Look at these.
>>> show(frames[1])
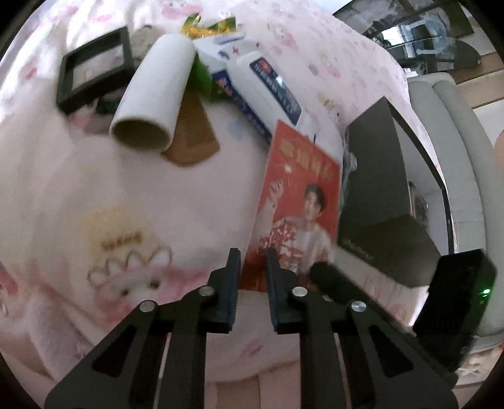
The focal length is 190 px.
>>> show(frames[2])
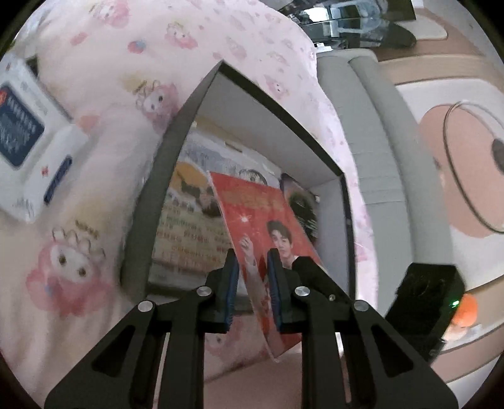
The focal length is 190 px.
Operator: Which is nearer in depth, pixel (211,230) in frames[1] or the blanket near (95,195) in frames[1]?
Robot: The blanket near (95,195) in frames[1].
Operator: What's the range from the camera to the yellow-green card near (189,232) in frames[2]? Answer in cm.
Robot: 16.8 cm.
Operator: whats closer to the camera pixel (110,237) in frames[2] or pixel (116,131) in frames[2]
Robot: Pixel (110,237) in frames[2].
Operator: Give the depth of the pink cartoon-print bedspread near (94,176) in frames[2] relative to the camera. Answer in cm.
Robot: 13.0 cm.
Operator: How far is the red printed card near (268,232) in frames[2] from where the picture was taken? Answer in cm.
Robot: 14.4 cm.
